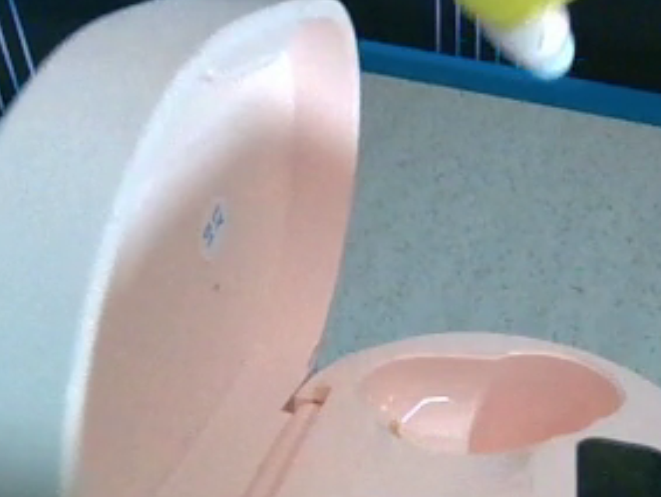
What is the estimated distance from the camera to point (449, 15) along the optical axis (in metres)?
0.747

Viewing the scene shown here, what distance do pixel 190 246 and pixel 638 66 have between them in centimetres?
67.7

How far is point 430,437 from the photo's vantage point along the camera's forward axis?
0.285 ft

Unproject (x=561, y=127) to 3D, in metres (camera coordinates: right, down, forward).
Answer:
(0.167, -0.088, 0.642)

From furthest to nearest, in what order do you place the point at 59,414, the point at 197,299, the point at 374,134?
1. the point at 374,134
2. the point at 197,299
3. the point at 59,414

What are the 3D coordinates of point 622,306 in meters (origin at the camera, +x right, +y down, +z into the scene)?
(0.159, 0.032, 0.481)

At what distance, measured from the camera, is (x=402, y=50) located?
2.569 feet

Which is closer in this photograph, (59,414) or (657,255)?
(59,414)

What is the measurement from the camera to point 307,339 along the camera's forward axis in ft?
0.298

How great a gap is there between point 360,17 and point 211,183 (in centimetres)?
75.0

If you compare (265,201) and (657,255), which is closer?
(265,201)

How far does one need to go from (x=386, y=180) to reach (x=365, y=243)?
0.226ft

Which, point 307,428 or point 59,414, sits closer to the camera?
point 59,414

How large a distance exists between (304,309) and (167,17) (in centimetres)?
4.0

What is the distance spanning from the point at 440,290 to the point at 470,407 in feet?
1.388

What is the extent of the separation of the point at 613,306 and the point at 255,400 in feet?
1.418

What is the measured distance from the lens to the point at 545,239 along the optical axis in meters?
0.536

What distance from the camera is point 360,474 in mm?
69

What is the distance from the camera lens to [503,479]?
68 mm

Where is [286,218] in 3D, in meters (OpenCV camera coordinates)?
(-0.004, -0.003, 0.091)

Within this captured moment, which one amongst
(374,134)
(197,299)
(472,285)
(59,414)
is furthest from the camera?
(374,134)

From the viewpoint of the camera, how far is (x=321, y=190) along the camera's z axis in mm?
92

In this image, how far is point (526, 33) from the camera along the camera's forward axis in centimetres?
17.9
